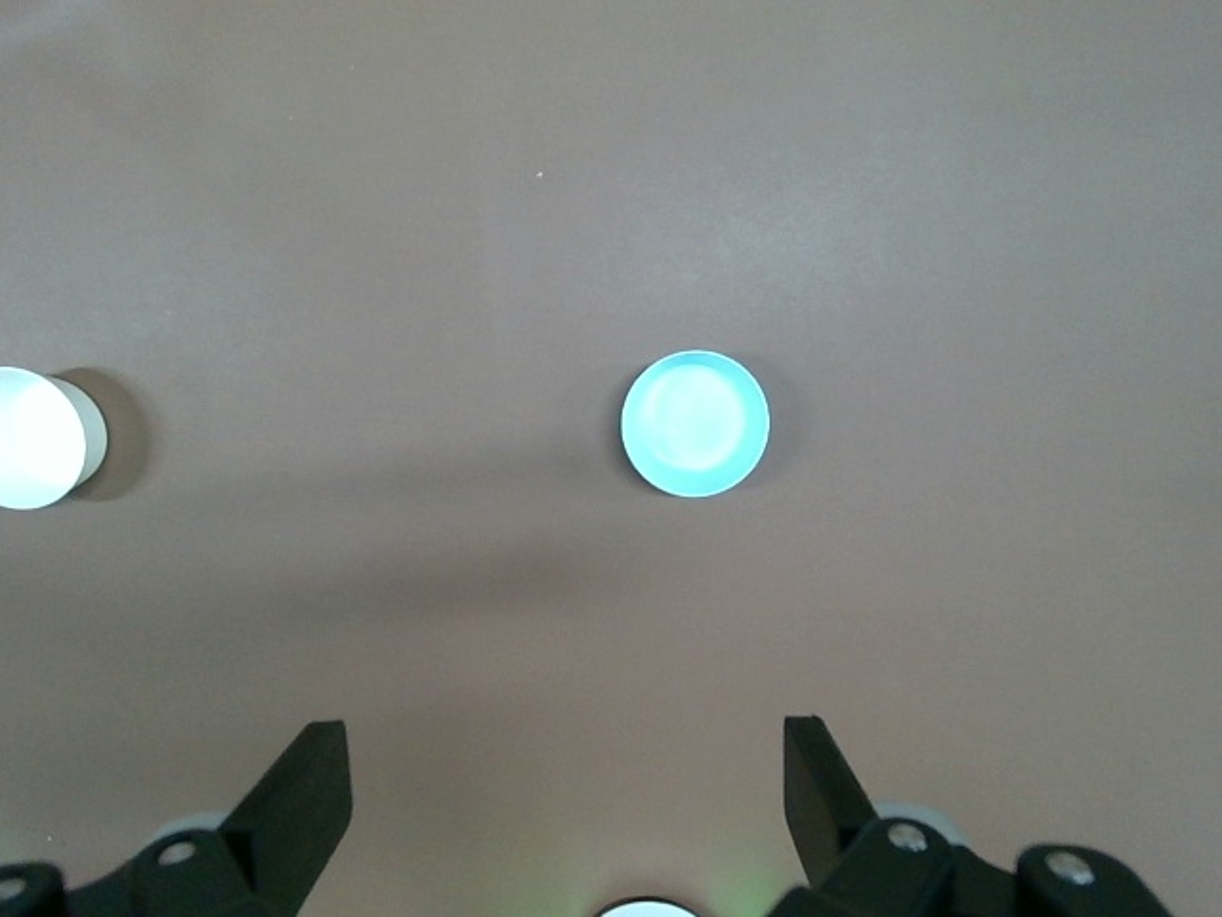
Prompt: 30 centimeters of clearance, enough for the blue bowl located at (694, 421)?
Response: yes

